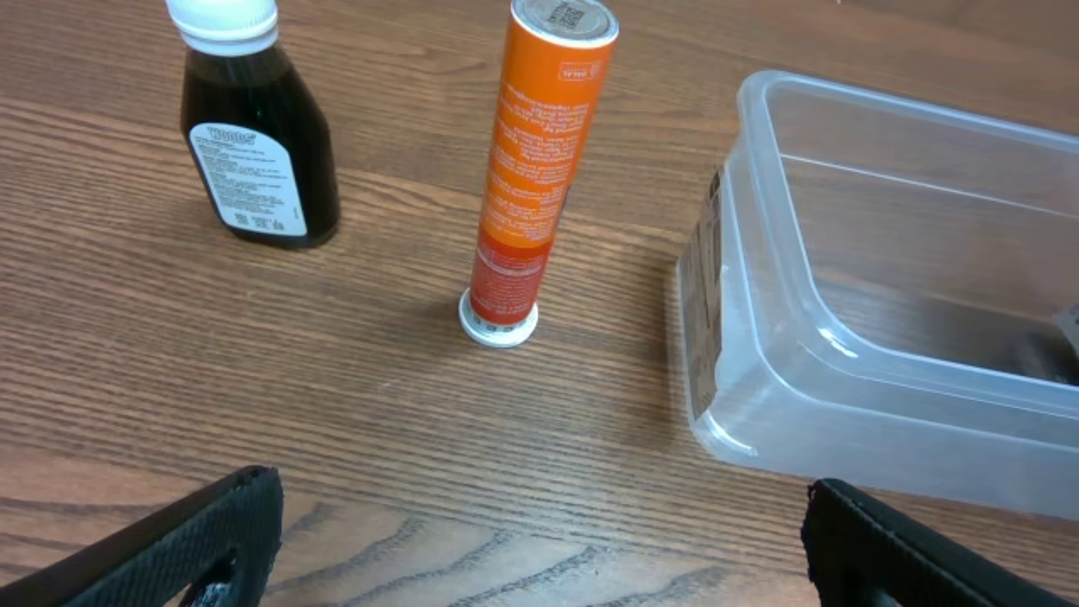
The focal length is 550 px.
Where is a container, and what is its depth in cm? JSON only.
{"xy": [879, 277], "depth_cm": 30.5}
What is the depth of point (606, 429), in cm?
22.2
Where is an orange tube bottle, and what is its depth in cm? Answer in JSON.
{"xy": [563, 31], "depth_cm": 12.9}
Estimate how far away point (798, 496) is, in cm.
22.1
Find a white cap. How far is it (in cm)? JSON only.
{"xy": [226, 26], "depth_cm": 16.3}
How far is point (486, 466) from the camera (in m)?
0.205
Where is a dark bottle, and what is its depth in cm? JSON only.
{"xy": [253, 123], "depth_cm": 18.8}
